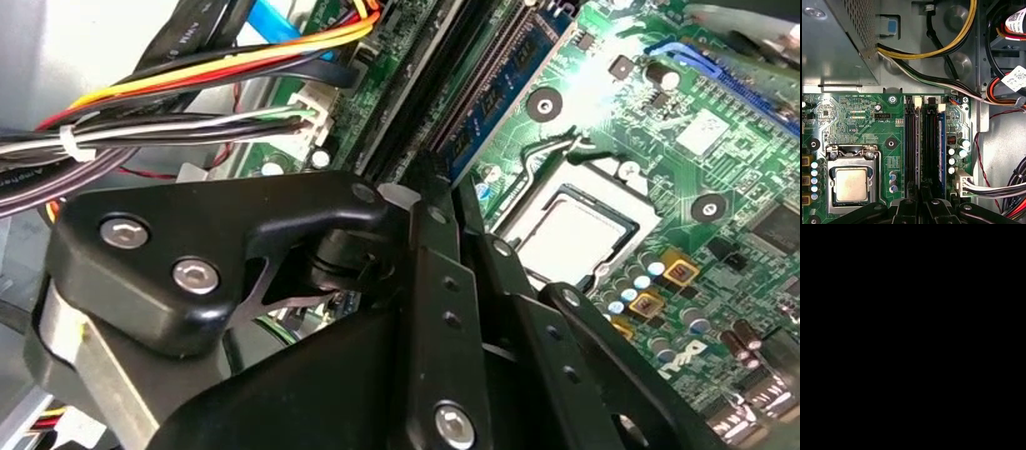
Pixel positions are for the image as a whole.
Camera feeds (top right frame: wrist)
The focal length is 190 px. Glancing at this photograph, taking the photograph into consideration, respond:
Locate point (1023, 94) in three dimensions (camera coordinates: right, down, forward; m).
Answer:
(0.075, -0.012, 0.129)

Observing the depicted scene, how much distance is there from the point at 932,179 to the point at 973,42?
0.149 m

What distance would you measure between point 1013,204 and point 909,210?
0.094 m

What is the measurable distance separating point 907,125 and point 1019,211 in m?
0.112

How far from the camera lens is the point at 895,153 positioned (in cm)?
18.2

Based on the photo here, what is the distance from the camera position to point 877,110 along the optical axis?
17.5cm

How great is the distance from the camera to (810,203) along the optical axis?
16.9cm

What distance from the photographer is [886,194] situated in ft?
0.591

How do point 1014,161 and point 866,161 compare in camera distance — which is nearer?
point 866,161

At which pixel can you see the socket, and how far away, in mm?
[851, 184], 172 mm

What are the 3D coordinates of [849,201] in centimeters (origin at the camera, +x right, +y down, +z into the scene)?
(-6.1, 8.6, 17.3)

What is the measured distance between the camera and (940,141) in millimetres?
165

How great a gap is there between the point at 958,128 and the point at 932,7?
0.127 meters

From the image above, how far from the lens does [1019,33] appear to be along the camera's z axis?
5.29 inches

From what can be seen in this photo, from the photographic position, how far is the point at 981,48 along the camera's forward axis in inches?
7.85

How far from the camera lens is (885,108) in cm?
18.2

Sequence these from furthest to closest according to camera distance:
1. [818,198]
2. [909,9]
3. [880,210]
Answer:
[909,9]
[818,198]
[880,210]

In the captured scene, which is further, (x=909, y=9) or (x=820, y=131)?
(x=909, y=9)
